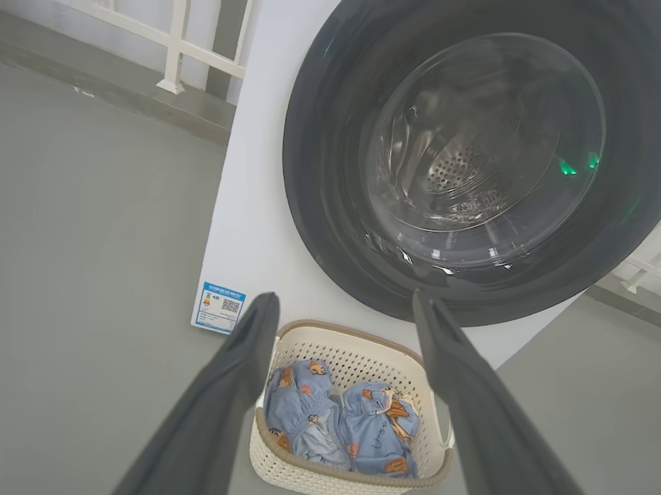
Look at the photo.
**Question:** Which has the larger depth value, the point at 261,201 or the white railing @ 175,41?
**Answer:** the white railing @ 175,41

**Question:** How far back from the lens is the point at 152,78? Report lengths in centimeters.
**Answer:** 115 centimeters

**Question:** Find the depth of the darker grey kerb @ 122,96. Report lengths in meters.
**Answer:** 1.06 meters

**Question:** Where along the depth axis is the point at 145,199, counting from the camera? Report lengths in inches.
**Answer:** 32 inches

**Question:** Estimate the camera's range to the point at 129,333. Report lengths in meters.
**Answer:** 0.57 meters

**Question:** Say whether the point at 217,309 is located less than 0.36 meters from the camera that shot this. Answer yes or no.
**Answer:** no

